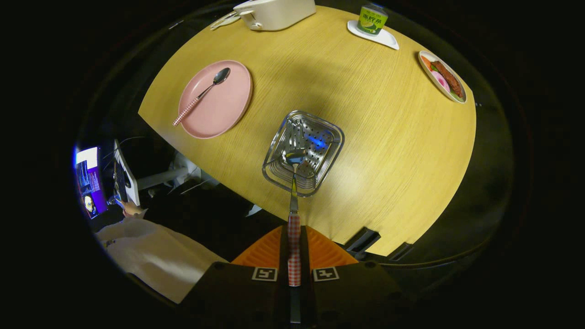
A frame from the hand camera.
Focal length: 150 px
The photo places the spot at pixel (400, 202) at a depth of 10.3 in.
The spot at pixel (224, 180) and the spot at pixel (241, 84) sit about 9.4 in from each other.
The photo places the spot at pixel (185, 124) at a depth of 10.6 in.
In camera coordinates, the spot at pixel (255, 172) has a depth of 11.4 in.
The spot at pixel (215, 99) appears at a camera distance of 10.1 in.
